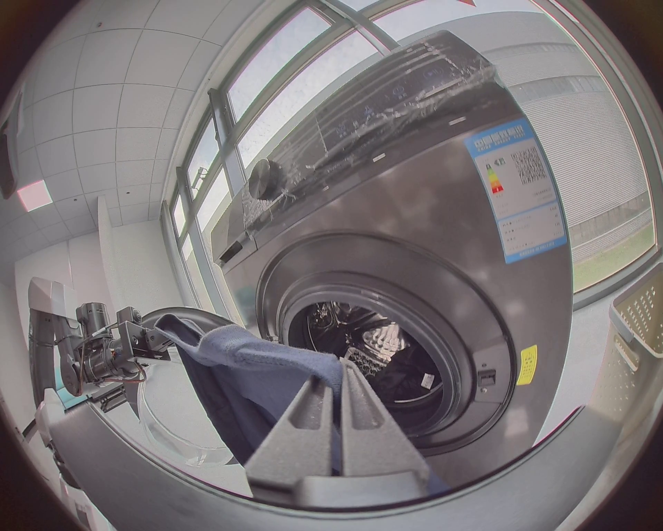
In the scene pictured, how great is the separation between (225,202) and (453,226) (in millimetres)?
2075

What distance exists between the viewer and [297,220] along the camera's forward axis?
226 millimetres

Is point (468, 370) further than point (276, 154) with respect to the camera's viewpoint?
No

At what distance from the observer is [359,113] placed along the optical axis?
0.462 ft

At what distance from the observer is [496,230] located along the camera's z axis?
115mm

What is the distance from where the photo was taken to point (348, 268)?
8.58 inches

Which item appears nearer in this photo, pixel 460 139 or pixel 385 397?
pixel 460 139

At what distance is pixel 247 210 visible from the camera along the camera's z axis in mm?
275

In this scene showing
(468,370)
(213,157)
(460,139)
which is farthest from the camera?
(213,157)

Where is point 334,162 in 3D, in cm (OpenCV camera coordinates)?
(0.1, -10.5, 17.0)

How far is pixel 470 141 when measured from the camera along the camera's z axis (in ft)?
0.346

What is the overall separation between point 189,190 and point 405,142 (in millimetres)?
3265

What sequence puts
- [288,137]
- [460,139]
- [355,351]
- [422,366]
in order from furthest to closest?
[355,351]
[422,366]
[288,137]
[460,139]

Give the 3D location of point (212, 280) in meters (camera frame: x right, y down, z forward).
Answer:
(-1.722, 0.225, 2.276)

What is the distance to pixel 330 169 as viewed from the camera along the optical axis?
175mm

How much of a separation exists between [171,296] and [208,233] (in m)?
1.991

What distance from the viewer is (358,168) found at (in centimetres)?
16.3

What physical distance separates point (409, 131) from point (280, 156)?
166mm

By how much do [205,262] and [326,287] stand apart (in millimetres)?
2740

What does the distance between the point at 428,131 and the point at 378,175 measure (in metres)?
0.060

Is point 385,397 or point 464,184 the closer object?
point 464,184

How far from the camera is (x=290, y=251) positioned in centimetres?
25.6

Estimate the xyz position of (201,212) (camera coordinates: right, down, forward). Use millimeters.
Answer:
(-1835, -730, 2105)
